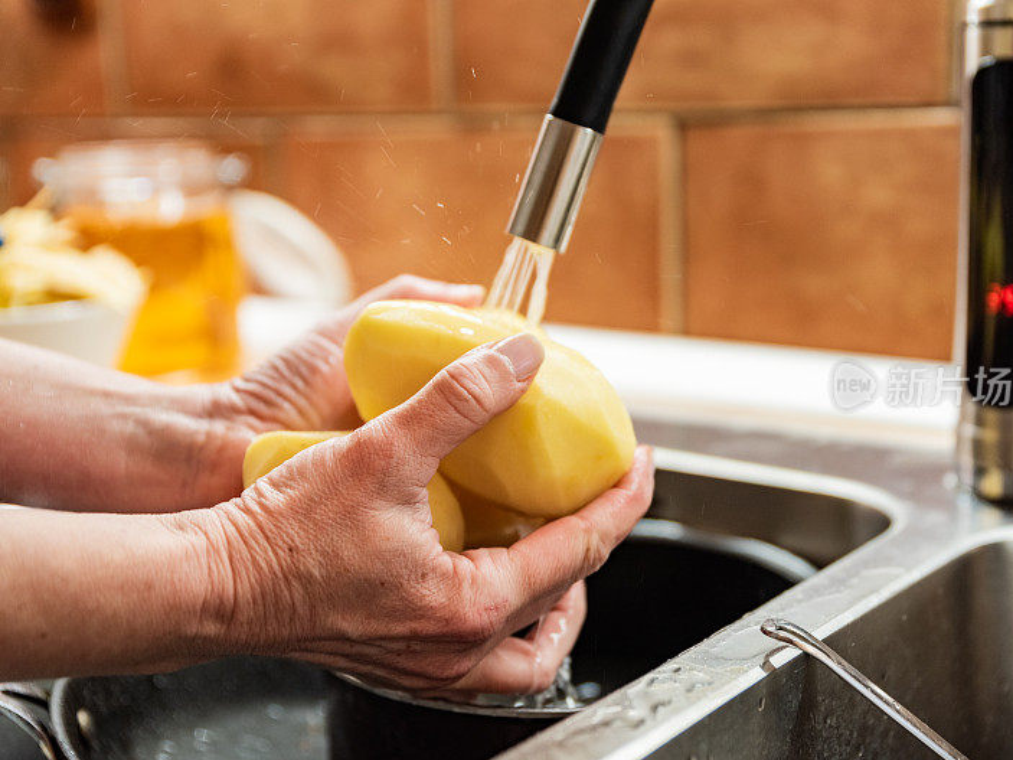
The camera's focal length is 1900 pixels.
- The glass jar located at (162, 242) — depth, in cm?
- The glass jar located at (162, 242) sits about 111.7 centimetres away.
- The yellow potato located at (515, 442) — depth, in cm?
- The yellow potato located at (515, 442) sits about 67.1 centimetres away.
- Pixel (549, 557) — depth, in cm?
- Pixel (549, 557) sits about 67.3 centimetres away.
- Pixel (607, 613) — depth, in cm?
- Pixel (607, 613) sits about 85.9 centimetres away.
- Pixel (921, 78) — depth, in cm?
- Pixel (921, 78) sits about 107.1 centimetres away.
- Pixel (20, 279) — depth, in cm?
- Pixel (20, 279) sits about 103.6 centimetres away.
